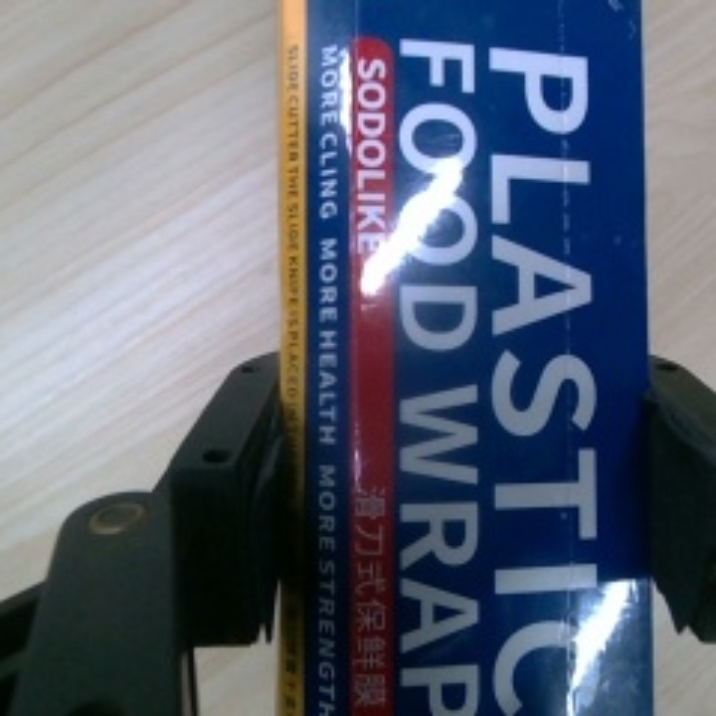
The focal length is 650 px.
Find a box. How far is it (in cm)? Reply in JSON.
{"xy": [466, 595], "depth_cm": 8.4}
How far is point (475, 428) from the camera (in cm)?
8.6
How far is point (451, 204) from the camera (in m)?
0.09
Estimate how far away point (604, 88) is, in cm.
9.2
